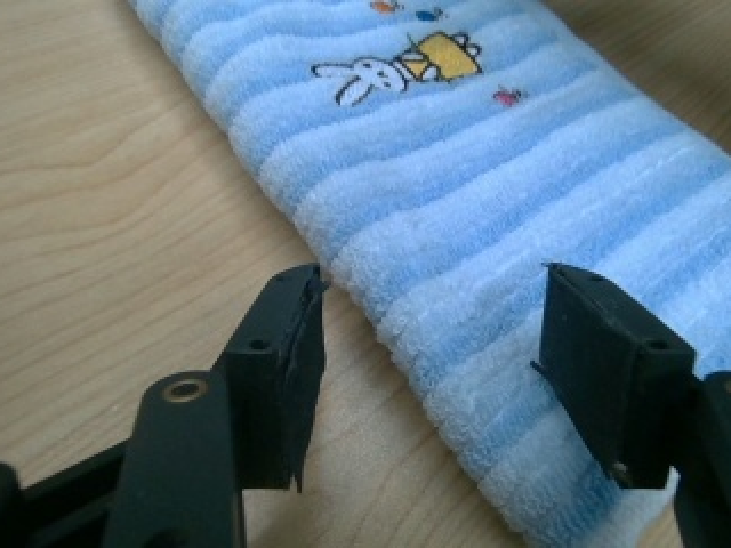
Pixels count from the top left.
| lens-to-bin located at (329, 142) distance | Not in view. |
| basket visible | No. |
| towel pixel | (492, 172) |
